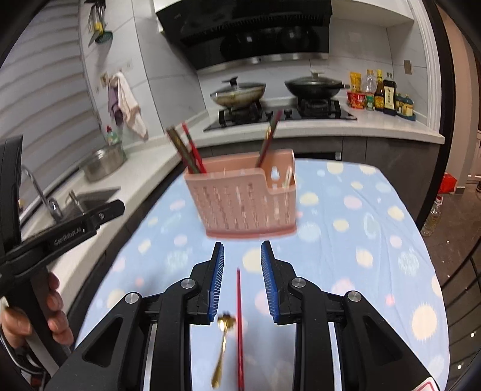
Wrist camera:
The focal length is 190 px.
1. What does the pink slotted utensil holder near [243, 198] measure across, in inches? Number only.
6.9
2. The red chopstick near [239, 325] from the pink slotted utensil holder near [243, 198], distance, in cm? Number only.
19.7
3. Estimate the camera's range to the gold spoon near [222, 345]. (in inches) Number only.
7.9
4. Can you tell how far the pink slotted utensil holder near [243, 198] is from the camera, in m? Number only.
0.301
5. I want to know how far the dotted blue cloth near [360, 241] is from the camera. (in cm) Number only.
29.1
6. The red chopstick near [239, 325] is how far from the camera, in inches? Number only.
8.8
